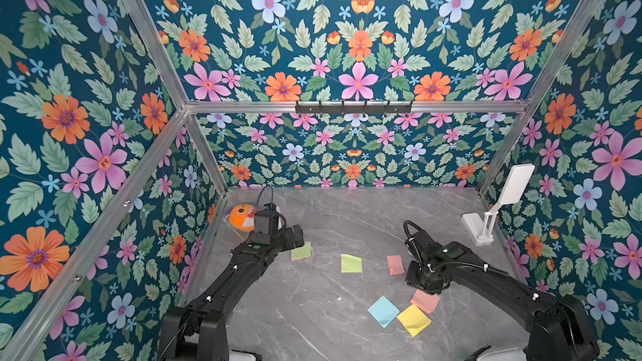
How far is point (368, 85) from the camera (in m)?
0.91
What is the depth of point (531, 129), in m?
0.97
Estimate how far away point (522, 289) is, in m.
0.49
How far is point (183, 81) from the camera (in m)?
0.90
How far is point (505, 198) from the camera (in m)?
0.86
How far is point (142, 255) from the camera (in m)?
0.79
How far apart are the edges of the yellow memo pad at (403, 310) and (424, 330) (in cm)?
8.3
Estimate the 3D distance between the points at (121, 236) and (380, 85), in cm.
87.8
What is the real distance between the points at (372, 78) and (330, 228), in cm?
55.8
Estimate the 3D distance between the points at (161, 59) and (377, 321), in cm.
103.6
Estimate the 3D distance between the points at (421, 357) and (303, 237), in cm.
49.4
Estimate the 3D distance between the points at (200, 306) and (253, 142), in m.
0.77
